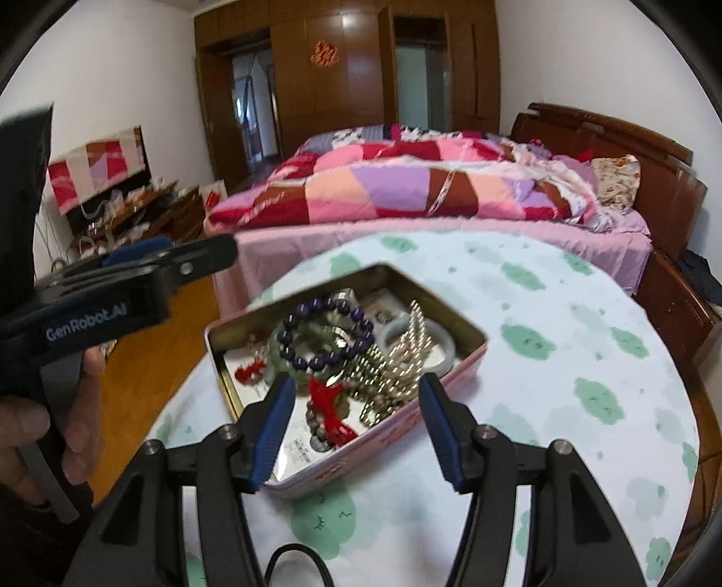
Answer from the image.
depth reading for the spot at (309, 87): 232.9 cm
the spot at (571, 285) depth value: 30.5 cm
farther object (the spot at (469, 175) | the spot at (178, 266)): The spot at (469, 175)
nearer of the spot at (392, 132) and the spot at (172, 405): The spot at (172, 405)
